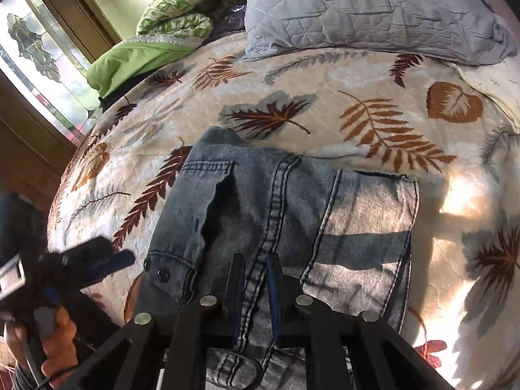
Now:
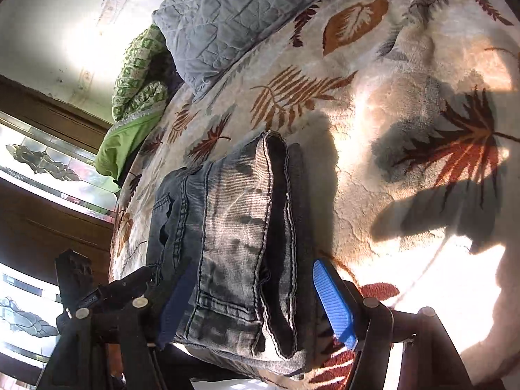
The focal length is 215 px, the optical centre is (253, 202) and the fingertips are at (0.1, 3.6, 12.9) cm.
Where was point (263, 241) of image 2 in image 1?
[388, 295]
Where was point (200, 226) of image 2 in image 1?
[307, 249]
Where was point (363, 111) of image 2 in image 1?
[463, 203]
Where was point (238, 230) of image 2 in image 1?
[365, 275]
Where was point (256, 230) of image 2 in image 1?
[386, 281]
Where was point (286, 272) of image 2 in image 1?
[393, 326]
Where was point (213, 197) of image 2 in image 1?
[341, 220]
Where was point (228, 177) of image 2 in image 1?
[365, 203]
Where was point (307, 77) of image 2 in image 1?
[411, 127]
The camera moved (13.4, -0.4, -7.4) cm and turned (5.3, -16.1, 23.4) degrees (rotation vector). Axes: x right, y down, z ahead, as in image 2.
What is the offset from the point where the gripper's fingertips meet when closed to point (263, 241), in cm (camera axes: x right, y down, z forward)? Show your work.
In image 1: (388, 295)
Lens distortion: too large to triangulate
Estimated depth ≈ 15.4 cm
Right of the camera = (x - centre x) · depth / focal length = (263 - 253) · 15.4 / 215 = 0.7 cm
Down from the camera = (y - centre y) · depth / focal length = (241 - 202) · 15.4 / 215 = 2.8 cm
From the fingertips = (right, down, depth) - fingertips = (0.7, 2.8, 15.4) - (0.1, 3.6, 12.9) = (0.6, -0.8, 2.5) cm
Would closing now pinch that exact spot? no
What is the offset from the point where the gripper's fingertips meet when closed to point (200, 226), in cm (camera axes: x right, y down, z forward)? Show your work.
In image 1: (307, 249)
Lens distortion: small
With the camera's turn undone = (307, 249) rotated by (-5.3, 16.1, -23.4) degrees = (400, 235)
Shift in x = 400 - 200 = 200 px
Pixels from centre = 400 - 253 = 147 px
Depth = (focal length · move right - pixels from centre · move ahead) / shift = (215 · 13.4 - 147 · (-7.4)) / 200 = (2881 - (-1087.8)) / 200 = 3968.8 / 200 = 19.8 cm
Right of the camera = (x - centre x) · depth / focal length = (200 - 253) · 19.8 / 215 = -4.9 cm
Down from the camera = (y - centre y) · depth / focal length = (226 - 202) · 19.8 / 215 = 2.2 cm
From the fingertips = (right, down, depth) - fingertips = (-4.9, 2.2, 19.8) - (0.1, 3.6, 12.9) = (-5.0, -1.4, 6.9) cm
Would closing now pinch that exact spot? no
